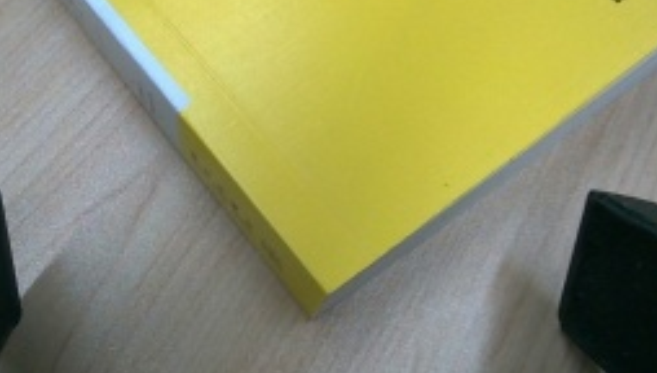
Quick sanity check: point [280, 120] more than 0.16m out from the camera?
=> no
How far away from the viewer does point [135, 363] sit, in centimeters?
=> roughly 8.9cm
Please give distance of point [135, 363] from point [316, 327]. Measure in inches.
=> roughly 1.2in
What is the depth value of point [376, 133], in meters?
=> roughly 0.091m
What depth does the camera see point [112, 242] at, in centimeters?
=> roughly 9.8cm
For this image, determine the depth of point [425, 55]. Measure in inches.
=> roughly 4.0in
